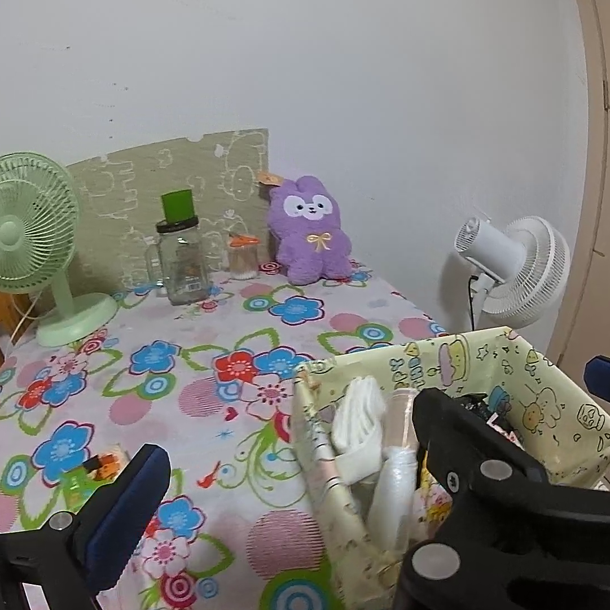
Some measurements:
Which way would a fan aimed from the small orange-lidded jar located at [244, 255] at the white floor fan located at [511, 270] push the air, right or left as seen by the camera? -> right
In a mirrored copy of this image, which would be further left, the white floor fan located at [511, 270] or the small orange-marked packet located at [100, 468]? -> the white floor fan
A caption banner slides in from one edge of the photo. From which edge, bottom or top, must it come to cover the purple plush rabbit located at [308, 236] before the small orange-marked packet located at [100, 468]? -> top
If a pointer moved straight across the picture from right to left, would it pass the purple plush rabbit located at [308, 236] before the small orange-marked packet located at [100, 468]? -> yes
